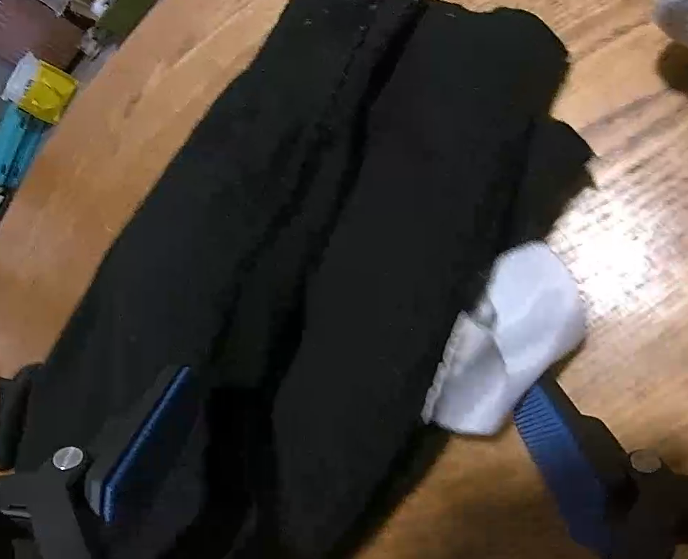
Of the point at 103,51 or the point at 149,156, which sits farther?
the point at 103,51

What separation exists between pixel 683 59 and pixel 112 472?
217 mm

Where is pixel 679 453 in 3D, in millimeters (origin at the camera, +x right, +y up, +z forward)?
(100, -55, 98)

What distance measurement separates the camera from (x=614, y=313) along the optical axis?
0.399 ft

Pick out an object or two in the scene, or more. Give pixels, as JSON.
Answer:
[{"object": "white label", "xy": [512, 341]}]

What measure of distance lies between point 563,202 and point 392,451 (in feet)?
0.327

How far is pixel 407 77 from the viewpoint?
0.165 m

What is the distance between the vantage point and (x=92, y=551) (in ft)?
0.170

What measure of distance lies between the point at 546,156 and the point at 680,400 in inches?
3.61

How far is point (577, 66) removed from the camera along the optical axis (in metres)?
0.141

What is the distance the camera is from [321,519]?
137mm

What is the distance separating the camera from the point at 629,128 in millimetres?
126

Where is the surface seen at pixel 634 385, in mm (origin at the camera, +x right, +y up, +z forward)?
(89, -34, 112)

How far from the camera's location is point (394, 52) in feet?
0.556

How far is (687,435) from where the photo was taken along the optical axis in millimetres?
98

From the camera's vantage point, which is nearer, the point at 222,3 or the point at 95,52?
the point at 222,3

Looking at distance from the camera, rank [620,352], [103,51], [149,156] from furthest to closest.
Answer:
[103,51], [149,156], [620,352]

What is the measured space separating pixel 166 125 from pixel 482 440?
30.0 centimetres
